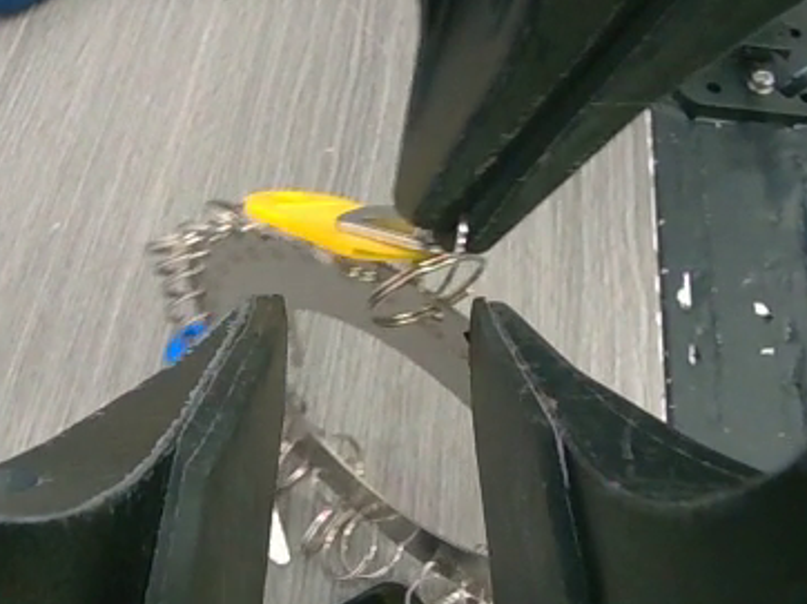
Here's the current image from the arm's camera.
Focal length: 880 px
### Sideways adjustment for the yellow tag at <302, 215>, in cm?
1.3 cm to the left

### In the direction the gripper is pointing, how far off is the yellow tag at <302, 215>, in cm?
1.5 cm

